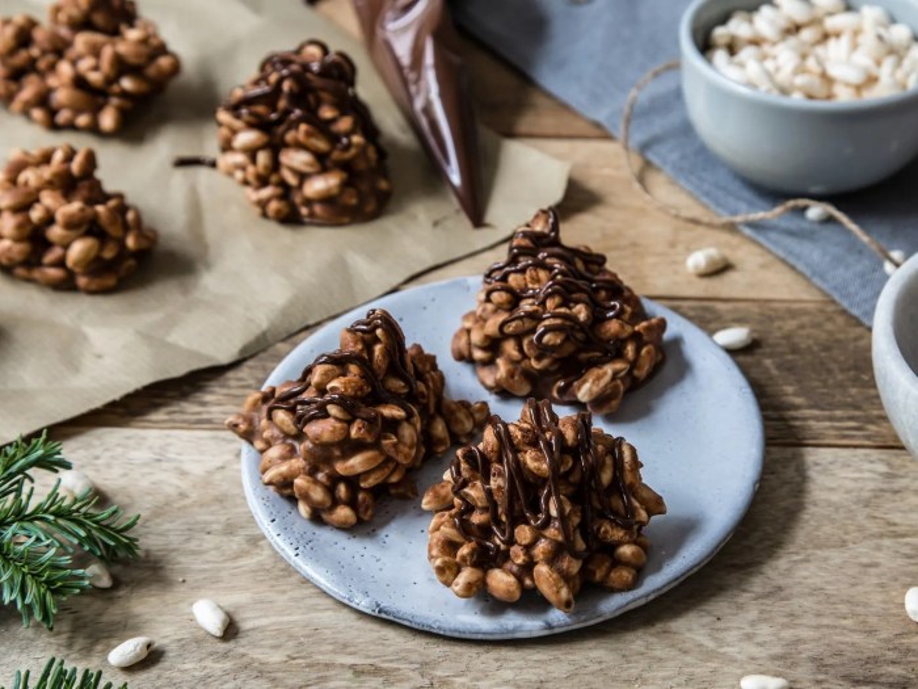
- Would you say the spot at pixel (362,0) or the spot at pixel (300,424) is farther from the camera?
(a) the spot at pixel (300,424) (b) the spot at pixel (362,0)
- (b)
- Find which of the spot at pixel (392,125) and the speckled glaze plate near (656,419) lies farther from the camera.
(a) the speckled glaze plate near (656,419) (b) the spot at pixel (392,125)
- (b)
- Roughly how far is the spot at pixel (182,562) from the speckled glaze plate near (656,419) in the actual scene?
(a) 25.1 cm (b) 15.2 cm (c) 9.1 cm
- (b)
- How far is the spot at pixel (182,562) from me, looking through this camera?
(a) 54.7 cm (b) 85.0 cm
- (a)
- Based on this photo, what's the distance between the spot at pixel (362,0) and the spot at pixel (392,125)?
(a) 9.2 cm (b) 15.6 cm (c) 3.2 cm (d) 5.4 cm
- (d)
